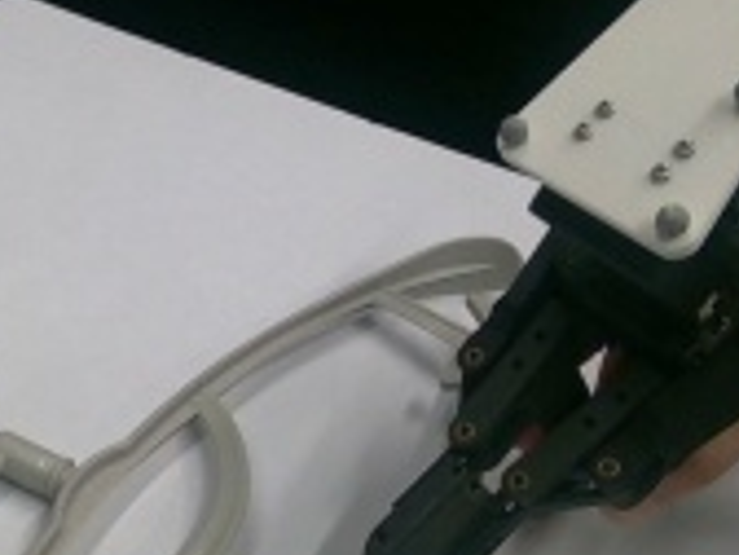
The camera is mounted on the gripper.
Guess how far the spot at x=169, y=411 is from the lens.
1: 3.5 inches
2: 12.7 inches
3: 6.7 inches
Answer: 2
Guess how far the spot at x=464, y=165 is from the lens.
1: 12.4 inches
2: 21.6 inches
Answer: 2
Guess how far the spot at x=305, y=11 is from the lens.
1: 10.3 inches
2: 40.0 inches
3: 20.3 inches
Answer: 2
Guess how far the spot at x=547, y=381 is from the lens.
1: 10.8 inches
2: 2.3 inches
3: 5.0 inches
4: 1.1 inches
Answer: 1
